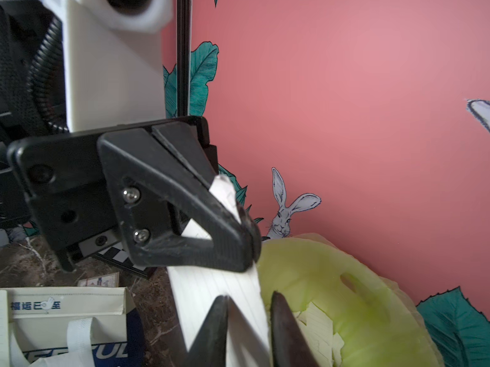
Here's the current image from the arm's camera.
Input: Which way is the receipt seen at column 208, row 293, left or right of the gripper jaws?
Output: From what I can see, left.
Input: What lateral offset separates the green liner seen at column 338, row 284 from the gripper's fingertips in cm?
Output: For the green liner seen at column 338, row 284: 16.4 cm right.
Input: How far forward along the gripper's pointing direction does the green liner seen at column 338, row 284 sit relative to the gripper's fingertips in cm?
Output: That'd be 20.2 cm.
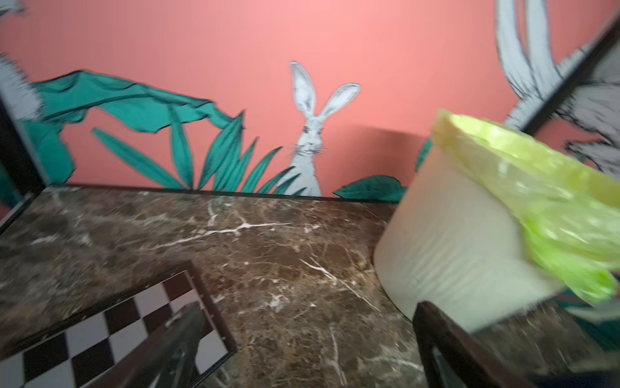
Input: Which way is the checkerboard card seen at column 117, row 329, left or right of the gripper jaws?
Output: From what I can see, left.
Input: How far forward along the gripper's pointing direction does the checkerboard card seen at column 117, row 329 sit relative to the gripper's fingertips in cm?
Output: That'd be 9.5 cm.
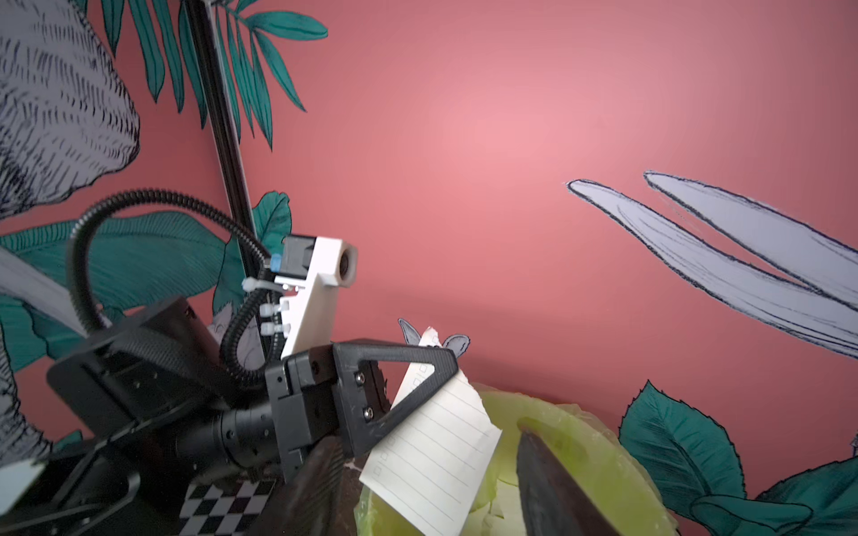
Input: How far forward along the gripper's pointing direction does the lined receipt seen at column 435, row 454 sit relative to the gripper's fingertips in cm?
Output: That'd be 6.1 cm.
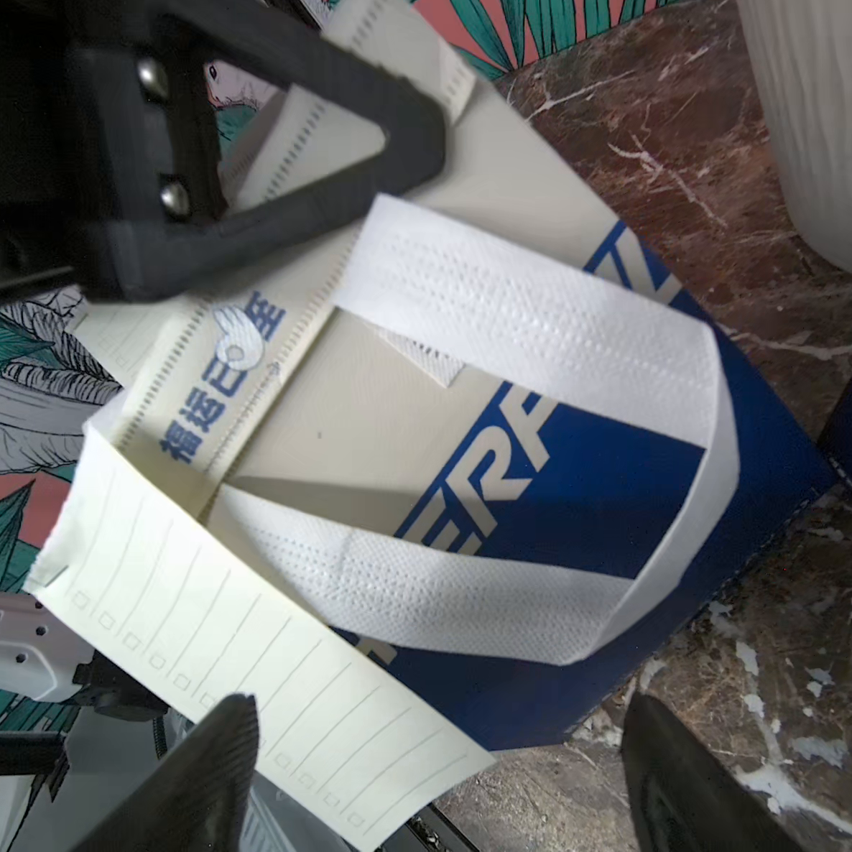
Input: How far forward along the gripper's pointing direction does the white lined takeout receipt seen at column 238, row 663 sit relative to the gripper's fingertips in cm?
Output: That'd be 3.5 cm.
